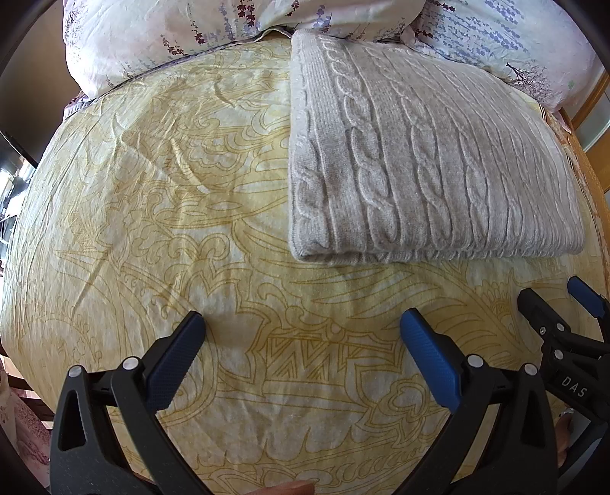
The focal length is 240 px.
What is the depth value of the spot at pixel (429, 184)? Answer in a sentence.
Relative to the camera, the spot at pixel (429, 184) sits at a depth of 9.3 cm.
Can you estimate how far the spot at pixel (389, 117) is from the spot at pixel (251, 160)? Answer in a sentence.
Going straight from the spot at pixel (251, 160) to the spot at pixel (389, 117) covers 9.2 cm.
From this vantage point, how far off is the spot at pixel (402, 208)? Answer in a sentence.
The distance between the lens and the spot at pixel (402, 208) is 9.3 cm.
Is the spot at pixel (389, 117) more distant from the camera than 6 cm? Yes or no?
Yes
